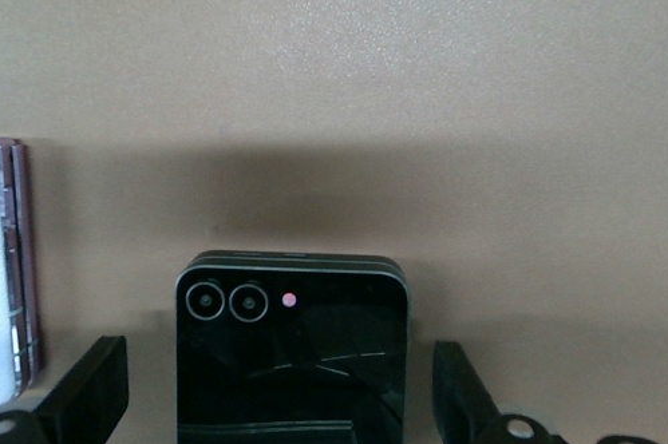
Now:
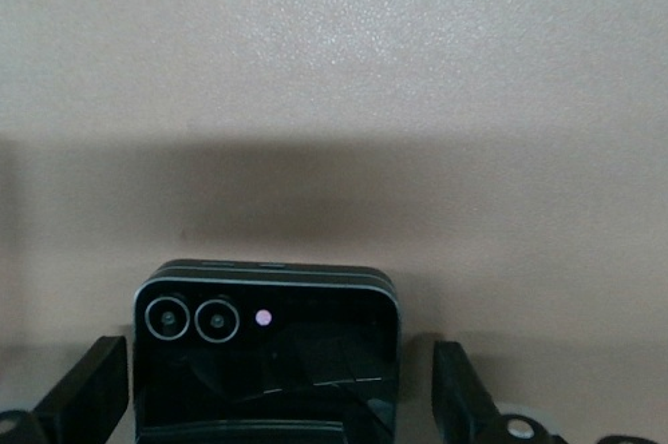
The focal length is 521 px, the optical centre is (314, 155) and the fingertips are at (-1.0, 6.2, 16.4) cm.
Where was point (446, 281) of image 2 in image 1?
[449, 268]
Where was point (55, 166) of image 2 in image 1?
[102, 168]
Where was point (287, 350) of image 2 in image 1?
[310, 328]
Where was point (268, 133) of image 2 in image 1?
[290, 138]
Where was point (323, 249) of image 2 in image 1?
[340, 240]
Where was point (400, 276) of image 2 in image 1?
[409, 263]
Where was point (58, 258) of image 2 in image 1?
[105, 250]
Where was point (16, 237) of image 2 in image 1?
[70, 231]
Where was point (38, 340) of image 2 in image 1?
[87, 322]
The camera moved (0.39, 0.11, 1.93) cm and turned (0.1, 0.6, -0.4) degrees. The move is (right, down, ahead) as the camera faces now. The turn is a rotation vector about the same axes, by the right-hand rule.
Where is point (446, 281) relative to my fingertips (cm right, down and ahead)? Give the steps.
Same point in image 1: (449, 268)
Lens distortion: small
Without the rotation = (449, 268) rotated by (-0.1, -0.6, 0.4) degrees = (442, 270)
Parallax in y = 270 - 281 = -11 px
Pixels from centre = 270 - 155 = 115 px
Depth = (focal length × move down - pixels from centre × move ahead) / parallax = (521 × 0.11 - 115 × 1.93) / (-11) = (57.31 - 221.95) / (-11) = -164.64 / (-11) = 15.0 cm
Right of the camera = (x - centre x) × depth / focal length = (446 - 314) × 15.0 / 521 = 3.8 cm
Down from the camera = (y - centre y) × depth / focal length = (281 - 155) × 15.0 / 521 = 3.6 cm
Offset = (right, down, depth) - fingertips = (3.8, 3.6, 15.0) - (-1.0, 6.2, 16.4) = (4.8, -2.6, -1.4) cm
Between the fingers? no
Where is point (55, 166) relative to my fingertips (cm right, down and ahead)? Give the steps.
Same point in image 1: (102, 168)
Lens distortion: small
Without the rotation = (102, 168) rotated by (-0.1, -0.6, 0.4) degrees = (96, 167)
Parallax in x = 96 - 55 = 41 px
Pixels from centre = 96 - 314 = -218 px
Depth = (focal length × move right - pixels from centre × move ahead) / parallax = (521 × 0.39 - (-218) × 1.93) / 41 = (203.19 - (-420.74)) / 41 = 623.93 / 41 = 15.2 cm
Right of the camera = (x - centre x) × depth / focal length = (55 - 314) × 15.2 / 521 = -7.6 cm
Down from the camera = (y - centre y) × depth / focal length = (166 - 155) × 15.2 / 521 = 0.3 cm
Offset = (right, down, depth) - fingertips = (-7.6, 0.3, 15.2) - (-1.0, 6.2, 16.4) = (-6.6, -5.9, -1.2) cm
Between the fingers? no
